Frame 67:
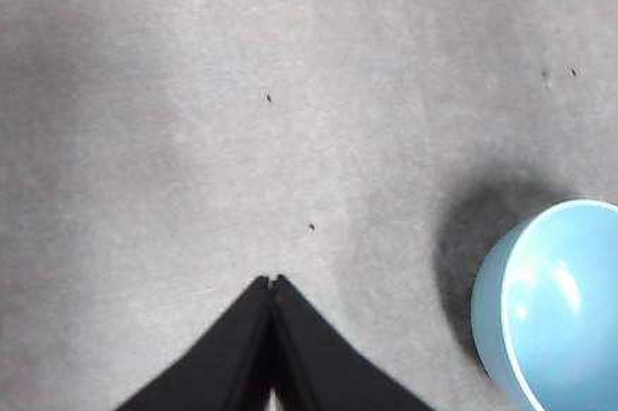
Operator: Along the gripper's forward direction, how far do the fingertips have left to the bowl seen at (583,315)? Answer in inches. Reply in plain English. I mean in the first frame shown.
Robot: The bowl seen at (583,315) lies ahead of the gripper tips, along the gripper axis, by 8.3 inches.
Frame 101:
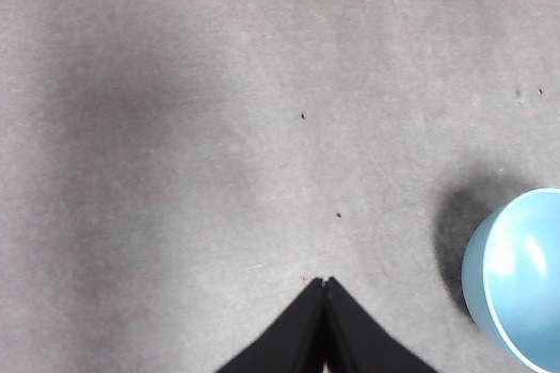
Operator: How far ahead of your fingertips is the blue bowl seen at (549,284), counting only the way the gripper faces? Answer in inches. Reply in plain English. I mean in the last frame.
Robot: The along-axis distance from the fingertips to the blue bowl seen at (549,284) works out to 8.4 inches.
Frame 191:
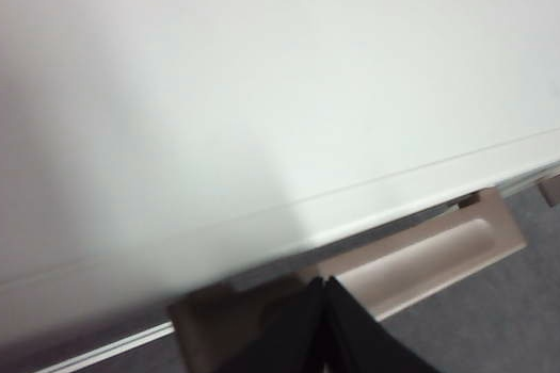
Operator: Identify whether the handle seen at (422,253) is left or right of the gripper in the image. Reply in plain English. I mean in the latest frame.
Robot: The handle seen at (422,253) is positioned to the gripper's right.
